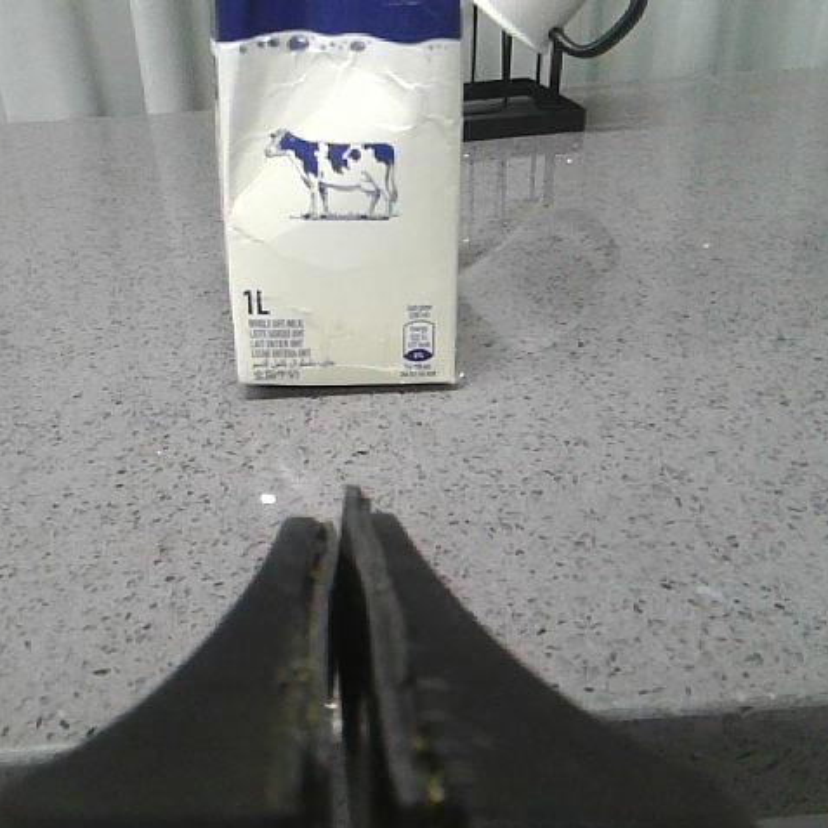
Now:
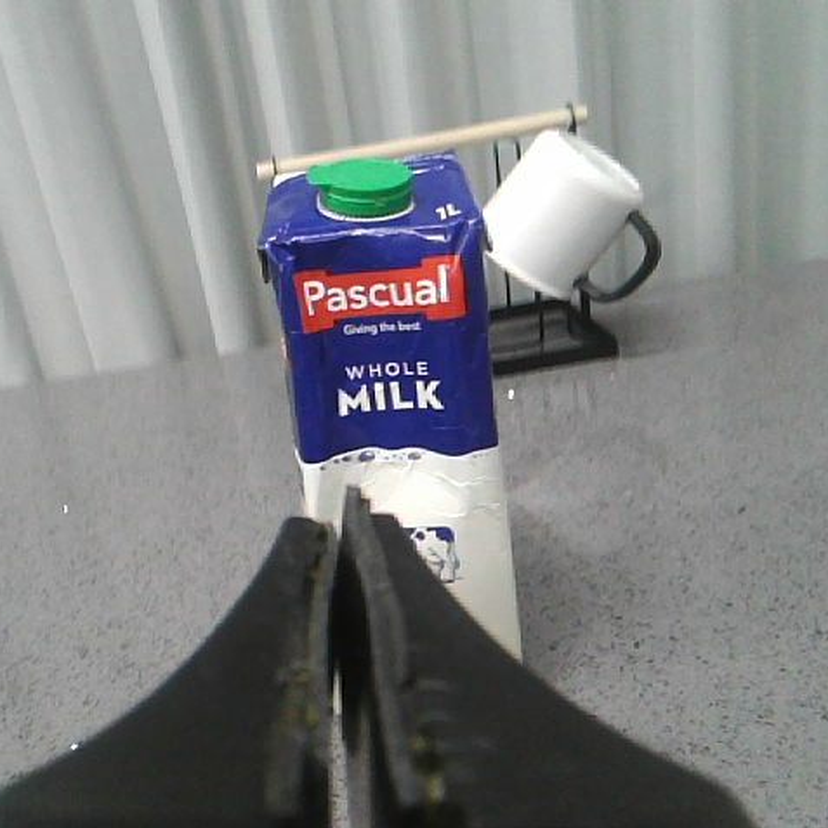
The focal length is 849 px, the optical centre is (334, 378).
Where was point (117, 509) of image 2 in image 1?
[15, 226]
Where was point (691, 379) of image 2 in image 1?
[660, 149]
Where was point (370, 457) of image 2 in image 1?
[305, 47]
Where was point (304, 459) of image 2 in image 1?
[223, 38]
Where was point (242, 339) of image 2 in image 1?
[175, 101]
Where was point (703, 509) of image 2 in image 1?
[664, 244]
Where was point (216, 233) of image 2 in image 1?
out of view
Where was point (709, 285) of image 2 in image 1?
[684, 82]
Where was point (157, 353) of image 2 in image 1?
[78, 104]
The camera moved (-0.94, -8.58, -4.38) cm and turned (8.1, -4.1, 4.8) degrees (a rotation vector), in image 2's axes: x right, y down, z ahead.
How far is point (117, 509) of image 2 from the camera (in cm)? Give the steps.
In image 1: (15, 226)
Lens distortion: small
Without the rotation = (15, 226) rotated by (-8.1, 4.1, -4.8) degrees = (80, 373)
Disparity in y = 373 - 509 = -136 px
Pixels from centre = 373 - 378 = -5 px
Depth = (focal length * move down - pixels from centre * move ahead) / disparity = (849 * (-8.58) - (-5) * (-4.38)) / (-136) = (-7284.42 - 21.9) / (-136) = -7306.32 / (-136) = 53.7 cm
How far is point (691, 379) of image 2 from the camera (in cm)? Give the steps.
In image 1: (660, 149)
Lens distortion: small
Without the rotation = (660, 149) rotated by (-8.1, 4.1, -4.8) degrees = (705, 240)
Disparity in y = 240 - 379 = -139 px
Pixels from centre = 240 - 378 = -138 px
Depth = (focal length * move down - pixels from centre * move ahead) / disparity = (849 * (-8.58) - (-138) * (-4.38)) / (-139) = (-7284.42 - 604.44) / (-139) = -7888.86 / (-139) = 56.8 cm
